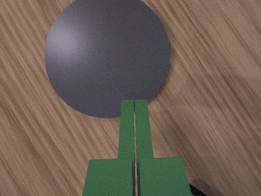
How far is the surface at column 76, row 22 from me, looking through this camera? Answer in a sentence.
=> Looking through the camera, the surface at column 76, row 22 is about 15.7 centimeters away.
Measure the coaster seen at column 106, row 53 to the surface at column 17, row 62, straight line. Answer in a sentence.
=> The surface at column 17, row 62 lies at a distance from the coaster seen at column 106, row 53 of about 7.6 centimeters.
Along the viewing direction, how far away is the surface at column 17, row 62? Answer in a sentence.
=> From the viewpoint of this photo, the surface at column 17, row 62 is 16.7 centimeters away.
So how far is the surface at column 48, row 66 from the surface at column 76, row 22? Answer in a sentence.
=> The real-world distance between the surface at column 48, row 66 and the surface at column 76, row 22 is approximately 4.1 centimeters.
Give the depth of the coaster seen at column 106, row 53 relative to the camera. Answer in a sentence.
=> Along the camera's viewing axis, the coaster seen at column 106, row 53 is 15.6 centimeters out.
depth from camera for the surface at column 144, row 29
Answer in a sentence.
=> The surface at column 144, row 29 appears at a camera distance of 15.3 centimeters.
